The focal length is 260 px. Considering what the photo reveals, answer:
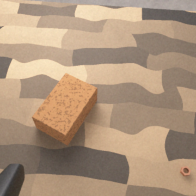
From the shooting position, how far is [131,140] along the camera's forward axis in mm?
422

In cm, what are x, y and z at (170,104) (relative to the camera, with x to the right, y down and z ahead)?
(12.7, 1.1, 45.9)

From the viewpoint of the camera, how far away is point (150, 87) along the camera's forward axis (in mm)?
475

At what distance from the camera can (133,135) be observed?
0.427 metres

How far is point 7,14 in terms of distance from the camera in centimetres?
56.3

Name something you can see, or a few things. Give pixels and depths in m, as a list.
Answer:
- nut (187, 169): 0.397 m
- box (65, 108): 0.401 m

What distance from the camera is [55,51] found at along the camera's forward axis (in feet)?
1.686

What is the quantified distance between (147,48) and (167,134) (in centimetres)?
18.4

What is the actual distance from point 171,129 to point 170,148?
0.110 ft

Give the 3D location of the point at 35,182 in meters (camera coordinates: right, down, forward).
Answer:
(-0.094, 0.125, 0.385)

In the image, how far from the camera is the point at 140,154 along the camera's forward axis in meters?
0.411

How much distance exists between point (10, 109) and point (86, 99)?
139 mm

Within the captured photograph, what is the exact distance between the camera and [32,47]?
517 mm

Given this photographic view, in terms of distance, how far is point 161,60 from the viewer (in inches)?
20.00
